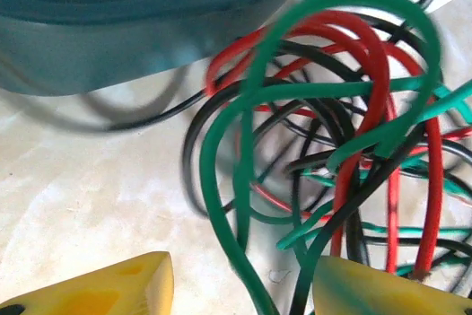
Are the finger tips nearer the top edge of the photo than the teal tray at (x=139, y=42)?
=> No.
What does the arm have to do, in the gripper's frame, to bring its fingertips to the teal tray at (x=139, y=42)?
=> Left 0.031 meters, up 0.053 meters, forward 0.038 meters.
